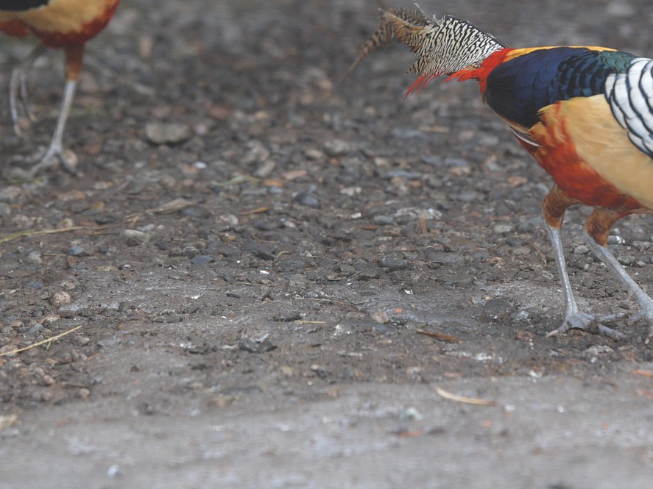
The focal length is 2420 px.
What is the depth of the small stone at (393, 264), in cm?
602.0
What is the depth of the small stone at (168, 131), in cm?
775.0
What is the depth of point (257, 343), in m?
5.01
